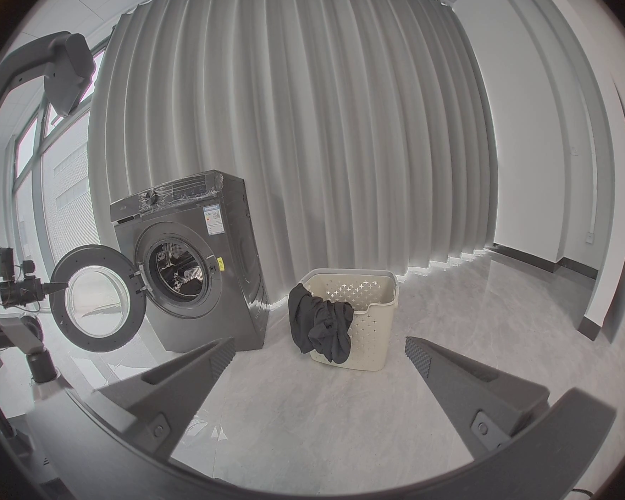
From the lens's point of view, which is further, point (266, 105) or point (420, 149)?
point (420, 149)

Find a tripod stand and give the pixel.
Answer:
(14,293)

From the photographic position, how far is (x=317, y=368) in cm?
71.1

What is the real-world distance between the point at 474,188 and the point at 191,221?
203.8cm

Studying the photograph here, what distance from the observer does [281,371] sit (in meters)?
0.717

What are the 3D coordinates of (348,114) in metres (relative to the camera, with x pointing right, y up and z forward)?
(0.213, 0.833, 0.958)

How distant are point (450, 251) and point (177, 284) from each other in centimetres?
204.7

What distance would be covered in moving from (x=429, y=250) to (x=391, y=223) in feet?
1.414

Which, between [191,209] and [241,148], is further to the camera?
[241,148]

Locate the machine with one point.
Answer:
(191,259)

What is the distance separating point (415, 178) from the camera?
1.175 meters

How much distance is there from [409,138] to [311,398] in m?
1.597

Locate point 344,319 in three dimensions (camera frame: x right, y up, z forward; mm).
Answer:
(101, -224, 563)

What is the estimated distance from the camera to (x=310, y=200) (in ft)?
3.697

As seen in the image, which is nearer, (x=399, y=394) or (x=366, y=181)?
(x=399, y=394)

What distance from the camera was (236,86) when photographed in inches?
32.00

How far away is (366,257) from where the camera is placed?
1.277m

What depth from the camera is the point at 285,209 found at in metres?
1.067

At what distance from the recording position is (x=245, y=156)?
3.155ft
